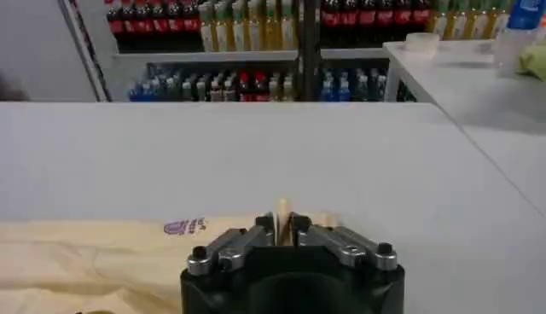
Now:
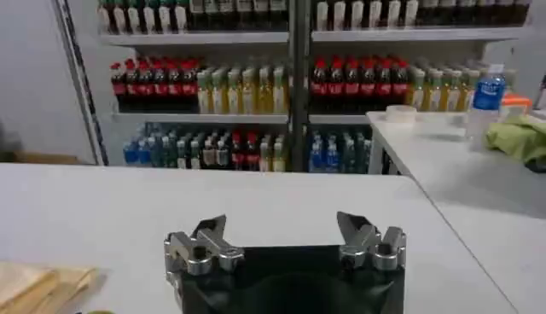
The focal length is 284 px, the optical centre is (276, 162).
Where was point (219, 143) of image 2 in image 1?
[226, 84]
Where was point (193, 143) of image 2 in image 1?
[199, 84]
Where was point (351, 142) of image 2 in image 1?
[365, 79]
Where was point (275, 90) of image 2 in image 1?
[284, 22]
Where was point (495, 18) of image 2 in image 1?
out of view
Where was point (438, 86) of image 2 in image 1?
[463, 11]
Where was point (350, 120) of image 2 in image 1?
[364, 54]
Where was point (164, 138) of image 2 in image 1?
[168, 80]
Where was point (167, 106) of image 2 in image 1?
[169, 44]
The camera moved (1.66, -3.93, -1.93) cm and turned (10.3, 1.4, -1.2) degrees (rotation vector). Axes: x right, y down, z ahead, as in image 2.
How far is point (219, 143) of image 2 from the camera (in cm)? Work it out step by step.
In image 1: (226, 84)
Lens distortion: small
Without the rotation = (226, 84) rotated by (-10.3, -1.4, 1.2) degrees = (222, 136)
Disparity in y = 136 − 143 = -7 px, too small to triangulate
Depth ≈ 142.5 cm
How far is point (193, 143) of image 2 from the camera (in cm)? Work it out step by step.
In image 1: (199, 84)
Lens distortion: small
Without the rotation = (199, 84) rotated by (-10.3, -1.4, 1.2) degrees = (195, 135)
Disparity in y = 135 − 143 = -8 px, too small to triangulate
Depth ≈ 144.2 cm
